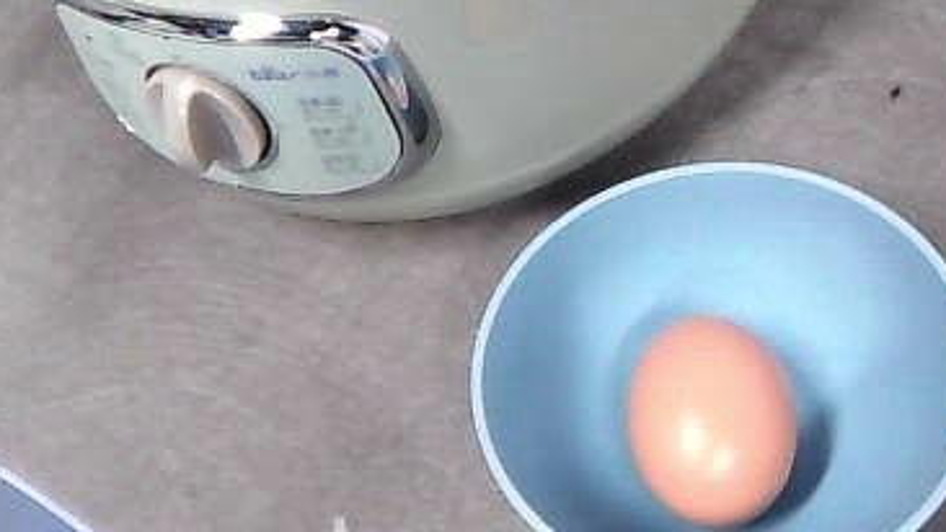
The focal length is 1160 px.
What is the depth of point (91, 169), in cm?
46.3
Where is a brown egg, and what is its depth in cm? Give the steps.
Location: (712, 422)
Edges: (712, 316), (712, 528)
Size in pixels = 528 − 316 = 212 px
Actual size ≈ 5.7 cm
Depth = focal length × actual size ÷ size in pixels = 1160 × 5.7 ÷ 212 = 31.2 cm
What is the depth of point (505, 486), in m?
0.291
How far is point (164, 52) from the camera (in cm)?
32.9
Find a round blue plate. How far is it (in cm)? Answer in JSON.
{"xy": [903, 277], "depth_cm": 29.5}
